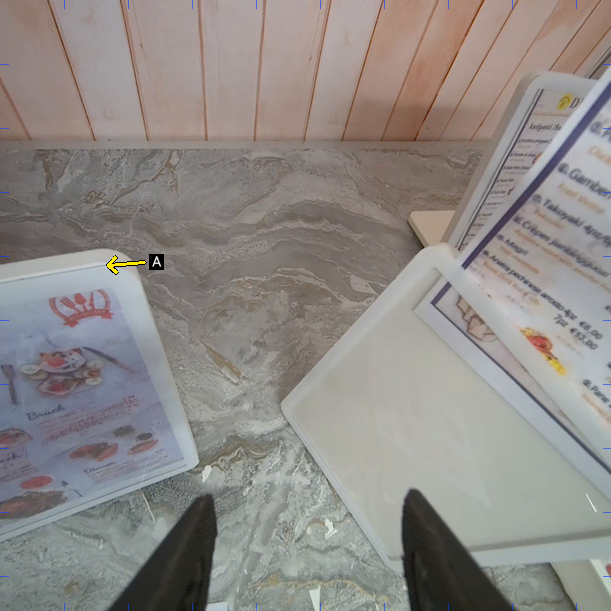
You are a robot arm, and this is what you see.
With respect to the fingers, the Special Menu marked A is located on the left.
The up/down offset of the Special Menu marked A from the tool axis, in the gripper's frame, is 4.3 centimeters up.
